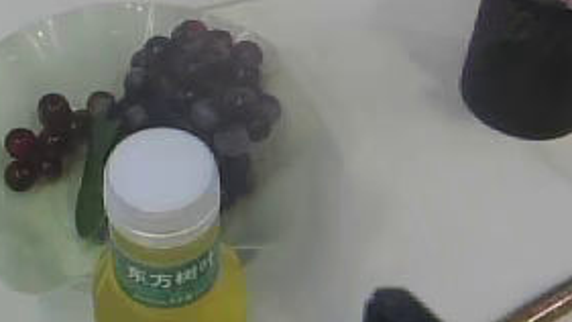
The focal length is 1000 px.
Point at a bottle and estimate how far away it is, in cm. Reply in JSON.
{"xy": [169, 282], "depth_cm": 35.9}
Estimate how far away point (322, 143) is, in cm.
61.2
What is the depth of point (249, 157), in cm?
54.4
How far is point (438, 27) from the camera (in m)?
0.677
